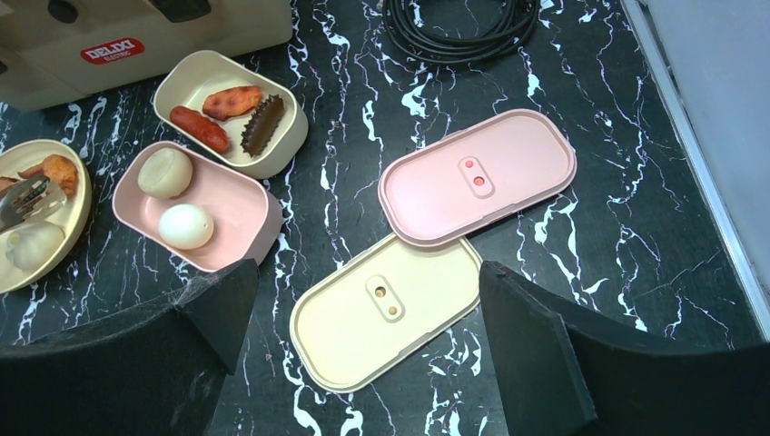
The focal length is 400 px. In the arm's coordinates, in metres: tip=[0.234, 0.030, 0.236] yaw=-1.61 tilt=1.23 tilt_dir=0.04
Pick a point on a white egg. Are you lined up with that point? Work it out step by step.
White egg: pixel (185, 226)
Going straight down, the gripper lands at: (432, 323)
Gap right in the image ≈ -0.234 m
Gap up in the image ≈ 0.098 m
Image right, in the arm's axes = (cos(yaw), sin(yaw)) = (cos(-1.61), sin(-1.61)) = (-0.039, -0.999)
Image up, in the arm's axes = (-sin(yaw), cos(yaw)) = (0.999, -0.039)
Move = gap right · image right + gap up · image up = -0.234 · (-0.039, -0.999) + 0.098 · (0.999, -0.039) = (0.107, 0.230) m
Goal = tip + move = (0.234, 0.030) + (0.107, 0.230) = (0.341, 0.260) m
Length of the move = √(0.107² + 0.230²) = 0.254 m
Lined up (within 0.02 m)? 0.254 ≥ 0.02, so no
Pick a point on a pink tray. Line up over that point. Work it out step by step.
Pink tray: pixel (241, 206)
Going straight down, the gripper lands at: (432, 323)
Gap right in the image ≈ -0.200 m
Gap up in the image ≈ 0.131 m
Image right, in the arm's axes = (cos(yaw), sin(yaw)) = (cos(-1.61), sin(-1.61)) = (-0.039, -0.999)
Image up, in the arm's axes = (-sin(yaw), cos(yaw)) = (0.999, -0.039)
Move = gap right · image right + gap up · image up = -0.200 · (-0.039, -0.999) + 0.131 · (0.999, -0.039) = (0.139, 0.195) m
Goal = tip + move = (0.234, 0.030) + (0.139, 0.195) = (0.373, 0.225) m
Length of the move = √(0.139² + 0.195²) = 0.239 m
Lined up before moving (within 0.02 m)? 0.239 ≥ 0.02, so no
